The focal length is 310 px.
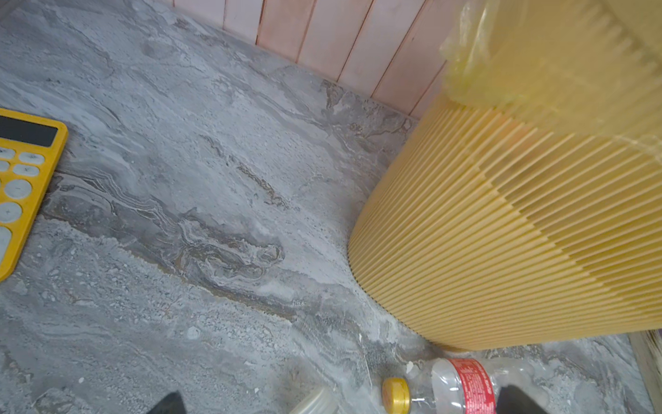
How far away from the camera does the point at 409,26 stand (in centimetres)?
46.7

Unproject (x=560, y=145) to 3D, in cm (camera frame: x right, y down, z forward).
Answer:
(11.0, -2.7, 15.0)

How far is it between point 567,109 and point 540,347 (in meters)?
0.38

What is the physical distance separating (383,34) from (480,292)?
385 millimetres

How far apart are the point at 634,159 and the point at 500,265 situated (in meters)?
0.10

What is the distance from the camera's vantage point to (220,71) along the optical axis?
42.4cm

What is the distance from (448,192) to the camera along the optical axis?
211 mm

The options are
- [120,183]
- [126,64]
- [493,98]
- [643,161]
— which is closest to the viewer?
[643,161]

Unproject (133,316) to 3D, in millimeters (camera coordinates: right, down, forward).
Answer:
(-160, 84, 258)

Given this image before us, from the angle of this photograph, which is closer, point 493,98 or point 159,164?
point 493,98

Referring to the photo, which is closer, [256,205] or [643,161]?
[643,161]

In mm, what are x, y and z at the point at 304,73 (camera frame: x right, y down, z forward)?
(-39, -185, 487)

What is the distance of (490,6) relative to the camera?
6.36 inches

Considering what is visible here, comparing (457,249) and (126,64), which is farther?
(126,64)

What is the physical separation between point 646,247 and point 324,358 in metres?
0.25

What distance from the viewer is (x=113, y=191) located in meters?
0.30

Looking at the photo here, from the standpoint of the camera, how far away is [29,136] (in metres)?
0.28

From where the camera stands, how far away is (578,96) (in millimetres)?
134

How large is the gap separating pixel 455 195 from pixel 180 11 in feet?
1.57

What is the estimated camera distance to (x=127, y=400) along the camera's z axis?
231mm

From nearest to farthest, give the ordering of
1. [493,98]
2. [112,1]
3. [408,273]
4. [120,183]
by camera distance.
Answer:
[493,98], [408,273], [120,183], [112,1]

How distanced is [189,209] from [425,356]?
0.29 metres

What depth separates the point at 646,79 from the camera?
117 millimetres
